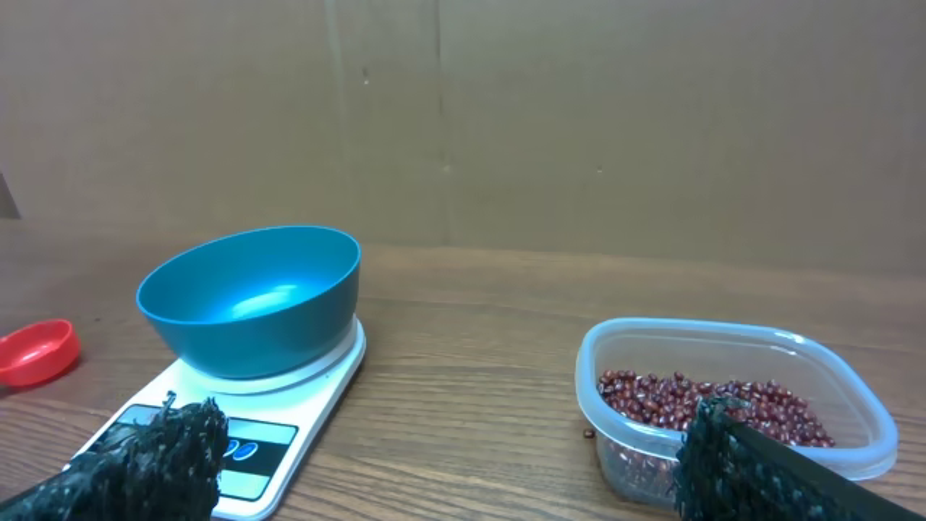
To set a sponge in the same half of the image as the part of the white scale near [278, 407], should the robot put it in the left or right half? left
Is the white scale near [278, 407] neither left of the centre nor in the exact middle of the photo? no
